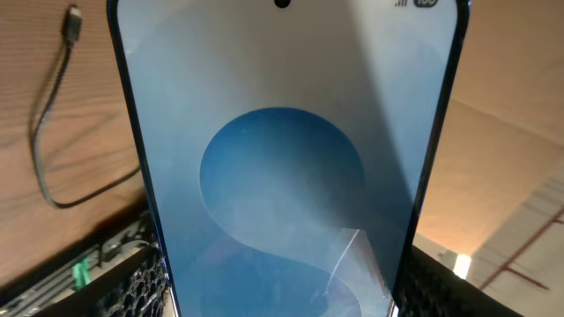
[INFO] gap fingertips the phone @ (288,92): 2.2 in
